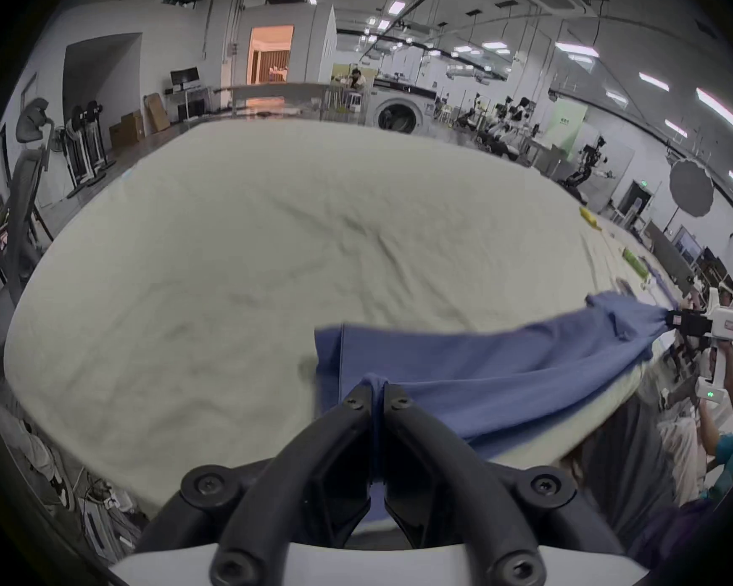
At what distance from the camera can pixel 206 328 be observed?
0.606 ft

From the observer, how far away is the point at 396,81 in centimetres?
147.4

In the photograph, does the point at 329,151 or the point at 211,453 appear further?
the point at 329,151

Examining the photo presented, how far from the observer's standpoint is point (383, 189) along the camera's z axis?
0.43 metres

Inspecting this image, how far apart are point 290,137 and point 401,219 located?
516 millimetres

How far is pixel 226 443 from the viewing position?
129 mm

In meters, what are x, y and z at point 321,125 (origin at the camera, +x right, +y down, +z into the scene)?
(-0.181, -0.640, 0.755)

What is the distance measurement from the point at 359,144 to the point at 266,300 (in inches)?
24.26

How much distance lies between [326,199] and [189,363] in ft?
1.01

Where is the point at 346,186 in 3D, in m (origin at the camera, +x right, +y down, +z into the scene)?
(-0.038, -0.196, 0.411)

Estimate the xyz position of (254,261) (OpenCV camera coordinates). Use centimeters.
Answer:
(-12.7, -3.5, 25.0)

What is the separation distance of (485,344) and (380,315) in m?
0.10

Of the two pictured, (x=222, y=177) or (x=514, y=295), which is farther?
(x=222, y=177)

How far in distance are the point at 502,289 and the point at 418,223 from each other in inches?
6.59

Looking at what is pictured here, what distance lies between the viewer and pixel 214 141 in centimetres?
53.4

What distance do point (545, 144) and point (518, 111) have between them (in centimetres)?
123.3

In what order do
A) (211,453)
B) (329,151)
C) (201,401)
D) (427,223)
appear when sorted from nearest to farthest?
(211,453) → (201,401) → (427,223) → (329,151)

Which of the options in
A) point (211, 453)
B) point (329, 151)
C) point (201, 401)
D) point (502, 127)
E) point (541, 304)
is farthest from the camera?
point (502, 127)

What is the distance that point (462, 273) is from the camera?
306 millimetres

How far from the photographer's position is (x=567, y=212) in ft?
2.20

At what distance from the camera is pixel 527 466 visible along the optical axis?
121 mm

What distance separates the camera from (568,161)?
3.32 meters
